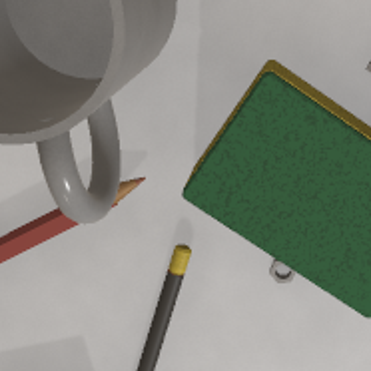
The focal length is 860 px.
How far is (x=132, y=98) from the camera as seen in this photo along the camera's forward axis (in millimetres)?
339

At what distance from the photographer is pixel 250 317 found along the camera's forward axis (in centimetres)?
35.9

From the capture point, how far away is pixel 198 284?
35.8cm

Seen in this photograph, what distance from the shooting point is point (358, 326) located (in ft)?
1.161

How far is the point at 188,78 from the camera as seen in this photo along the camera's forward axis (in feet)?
1.097

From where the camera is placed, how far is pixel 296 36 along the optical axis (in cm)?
32.4

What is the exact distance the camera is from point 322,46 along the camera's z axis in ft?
1.062
